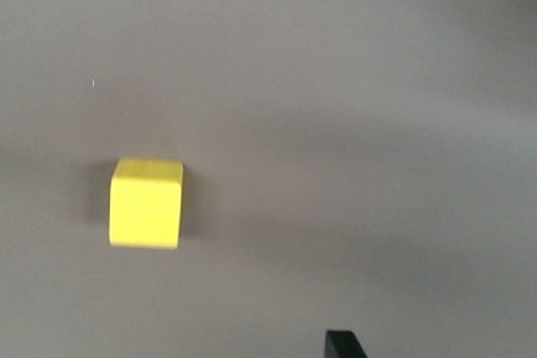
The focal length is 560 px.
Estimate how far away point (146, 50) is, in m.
0.42
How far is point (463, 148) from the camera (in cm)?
43.7
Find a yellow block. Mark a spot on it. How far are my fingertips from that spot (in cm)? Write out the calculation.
Where the fingertips would meet: at (165, 344), depth: about 16.4 cm
Yellow block: at (148, 203), depth: about 39.5 cm
Ahead = object depth - fingertip depth = 39.5 - 16.4 = 23.1 cm
Right of the fingertips: about -2.7 cm
Down from the fingertips: about -1.5 cm
Distance = sqrt(ahead^2 + right^2 + down^2) = sqrt(23.1^2 + (-2.7)^2 + (-1.5)^2) = 23.3 cm
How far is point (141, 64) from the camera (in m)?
0.42
